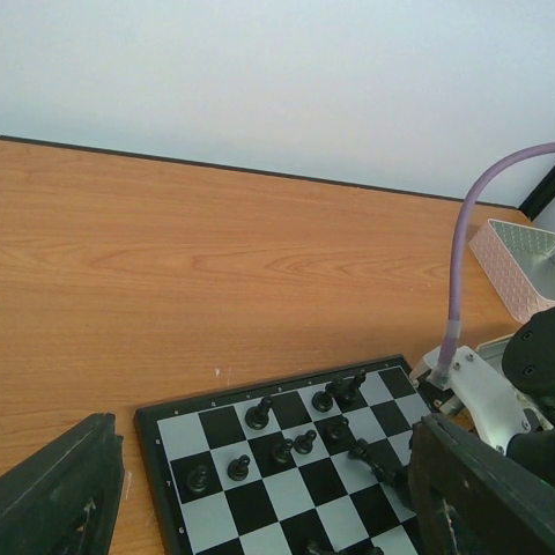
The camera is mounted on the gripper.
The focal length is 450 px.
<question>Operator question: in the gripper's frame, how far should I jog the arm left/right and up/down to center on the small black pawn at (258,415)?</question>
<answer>0.6 cm left / 18.2 cm down.</answer>
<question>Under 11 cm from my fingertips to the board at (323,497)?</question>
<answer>No.</answer>
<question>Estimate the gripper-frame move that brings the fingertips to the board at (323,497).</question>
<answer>4.4 cm right / 22.3 cm down / 17.0 cm forward.</answer>
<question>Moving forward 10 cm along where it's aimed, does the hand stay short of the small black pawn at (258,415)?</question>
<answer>Yes.</answer>
